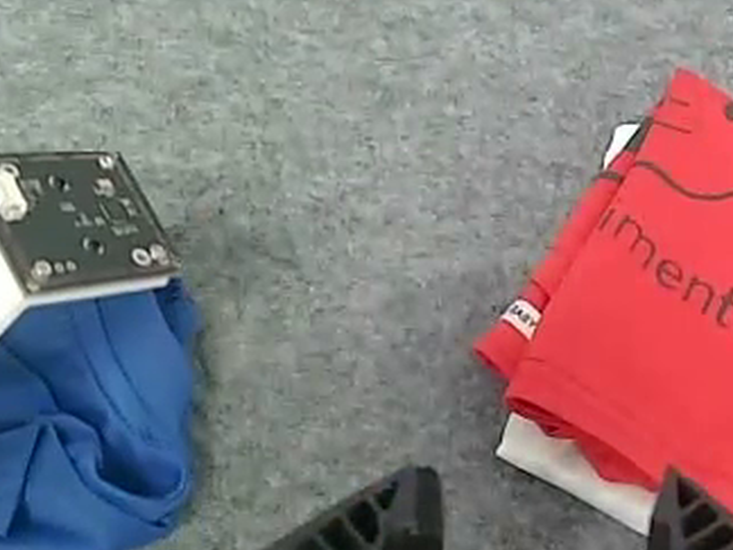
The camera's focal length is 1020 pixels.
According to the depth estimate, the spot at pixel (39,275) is 240 mm from the camera.
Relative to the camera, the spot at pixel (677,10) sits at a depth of 487 mm.
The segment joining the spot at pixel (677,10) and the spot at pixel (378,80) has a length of 160 mm.
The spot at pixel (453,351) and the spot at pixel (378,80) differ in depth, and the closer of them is the spot at pixel (453,351).
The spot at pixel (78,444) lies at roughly 311 mm from the camera.
